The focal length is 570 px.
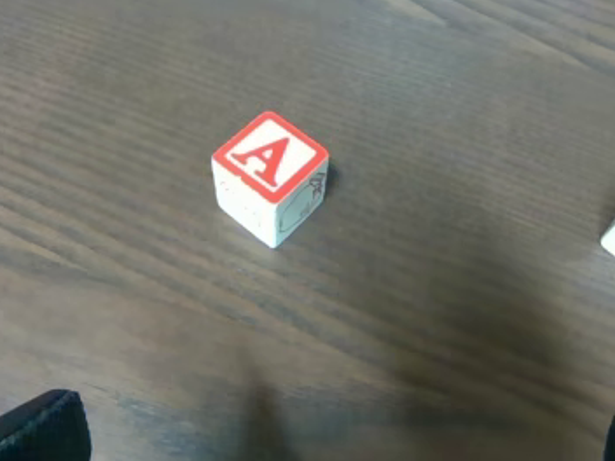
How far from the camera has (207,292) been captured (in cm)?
20.4

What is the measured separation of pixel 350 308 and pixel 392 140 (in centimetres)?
8.0

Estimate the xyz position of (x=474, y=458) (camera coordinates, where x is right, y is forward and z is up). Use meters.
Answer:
(0.054, 0.180, -0.073)

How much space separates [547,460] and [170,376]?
0.126 metres

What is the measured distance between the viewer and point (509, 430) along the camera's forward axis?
0.605 ft

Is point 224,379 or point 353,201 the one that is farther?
point 353,201

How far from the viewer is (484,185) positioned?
23.3cm

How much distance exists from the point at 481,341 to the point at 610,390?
48 millimetres

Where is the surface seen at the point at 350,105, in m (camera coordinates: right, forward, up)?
(0.019, 0.251, 0.055)

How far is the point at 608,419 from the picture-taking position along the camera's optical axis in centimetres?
18.7

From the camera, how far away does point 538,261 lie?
21.6 cm

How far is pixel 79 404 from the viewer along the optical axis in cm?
9.8

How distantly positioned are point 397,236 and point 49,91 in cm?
15.9

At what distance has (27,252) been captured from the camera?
0.683ft

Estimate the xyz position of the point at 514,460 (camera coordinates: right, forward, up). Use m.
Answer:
(0.067, 0.180, -0.074)

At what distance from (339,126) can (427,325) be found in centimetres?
9.4

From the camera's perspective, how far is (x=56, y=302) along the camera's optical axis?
199 millimetres

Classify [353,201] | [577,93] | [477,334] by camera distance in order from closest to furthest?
[477,334] < [353,201] < [577,93]

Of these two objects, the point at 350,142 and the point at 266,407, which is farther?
the point at 350,142

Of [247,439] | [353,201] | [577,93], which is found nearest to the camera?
[247,439]

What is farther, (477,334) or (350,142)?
(350,142)

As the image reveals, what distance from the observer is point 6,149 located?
0.230m

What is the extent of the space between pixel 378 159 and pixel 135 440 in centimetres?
13.8
